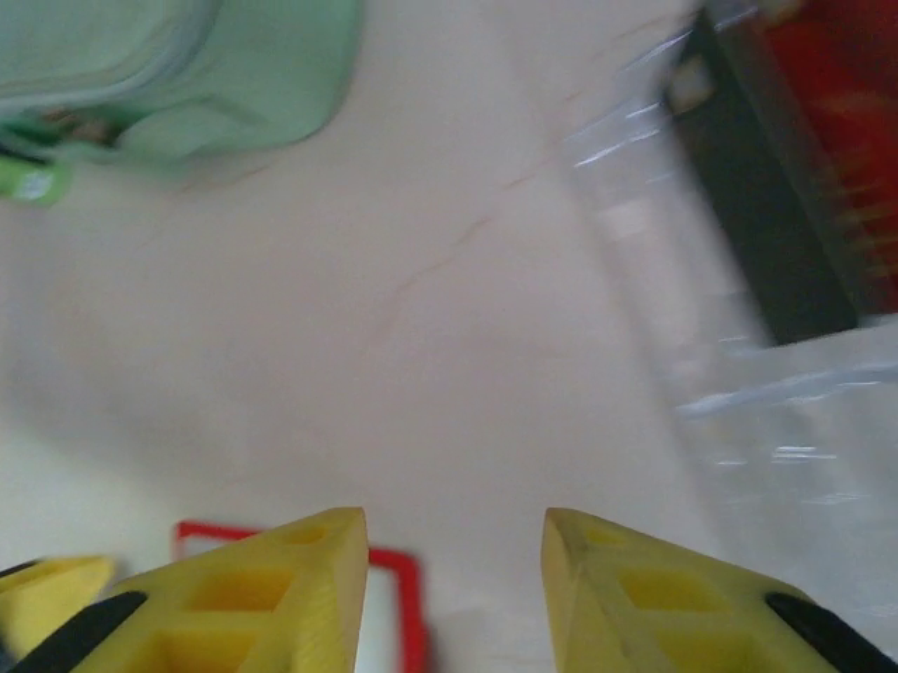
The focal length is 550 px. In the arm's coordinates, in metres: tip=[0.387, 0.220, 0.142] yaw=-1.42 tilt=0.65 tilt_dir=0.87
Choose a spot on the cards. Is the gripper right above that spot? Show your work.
Cards: pixel (807, 154)
Where the gripper would land: (606, 428)
Gap right in the picture ≈ 0.058 m
Gap up in the picture ≈ 0.074 m
Picture right, in the arm's axes = (cos(yaw), sin(yaw)) = (cos(-1.42), sin(-1.42)) = (0.150, -0.989)
Picture up, in the arm's axes = (-sin(yaw), cos(yaw)) = (0.989, 0.150)
Move = gap right * picture right + gap up * picture up = 0.058 * (0.150, -0.989) + 0.074 * (0.989, 0.150) = (0.082, -0.046) m
Goal = tip + move = (0.387, 0.220) + (0.082, -0.046) = (0.469, 0.174) m
Length of the move = sqrt(0.082^2 + (-0.046)^2) = 0.094 m
Lined up (within 0.02 m)? 0.094 >= 0.02, so no
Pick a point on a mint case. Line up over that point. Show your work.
Mint case: pixel (169, 63)
Where the gripper would land: (606, 428)
Gap right in the picture ≈ -0.137 m
Gap up in the picture ≈ 0.132 m
Picture right, in the arm's axes = (cos(yaw), sin(yaw)) = (cos(-1.42), sin(-1.42)) = (0.150, -0.989)
Picture up, in the arm's axes = (-sin(yaw), cos(yaw)) = (0.989, 0.150)
Move = gap right * picture right + gap up * picture up = -0.137 * (0.150, -0.989) + 0.132 * (0.989, 0.150) = (0.110, 0.155) m
Goal = tip + move = (0.387, 0.220) + (0.110, 0.155) = (0.497, 0.375) m
Length of the move = sqrt(0.110^2 + 0.155^2) = 0.190 m
Lined up already (within 0.02 m)? 0.190 >= 0.02, so no
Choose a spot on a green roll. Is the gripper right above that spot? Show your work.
Green roll: pixel (28, 180)
Where the gripper would land: (606, 428)
Gap right in the picture ≈ -0.354 m
Gap up in the picture ≈ 0.135 m
Picture right, in the arm's axes = (cos(yaw), sin(yaw)) = (cos(-1.42), sin(-1.42)) = (0.150, -0.989)
Picture up, in the arm's axes = (-sin(yaw), cos(yaw)) = (0.989, 0.150)
Move = gap right * picture right + gap up * picture up = -0.354 * (0.150, -0.989) + 0.135 * (0.989, 0.150) = (0.080, 0.370) m
Goal = tip + move = (0.387, 0.220) + (0.080, 0.370) = (0.467, 0.590) m
Length of the move = sqrt(0.080^2 + 0.370^2) = 0.379 m
Lined up (within 0.02 m)? 0.379 >= 0.02, so no
